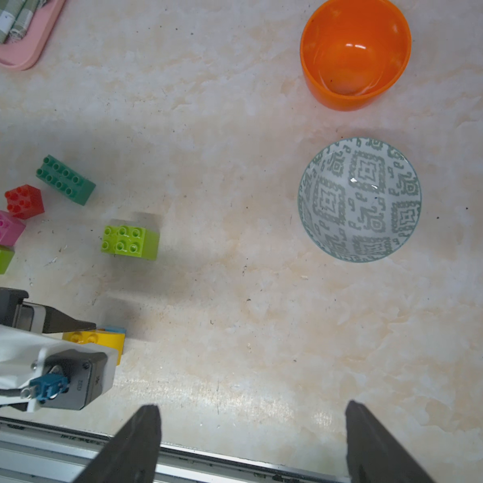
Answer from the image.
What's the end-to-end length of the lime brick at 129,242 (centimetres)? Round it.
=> I'd put the lime brick at 129,242 at 6 centimetres.
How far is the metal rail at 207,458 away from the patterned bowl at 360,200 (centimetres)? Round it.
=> I'd say 32 centimetres.
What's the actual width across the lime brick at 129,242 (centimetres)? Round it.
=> It's about 3 centimetres across.
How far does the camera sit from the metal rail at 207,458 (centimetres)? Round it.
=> Roughly 31 centimetres.
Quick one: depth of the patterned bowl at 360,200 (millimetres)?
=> Somewhere near 298 millimetres.
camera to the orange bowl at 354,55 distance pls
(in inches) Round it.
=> Its depth is about 12 inches.
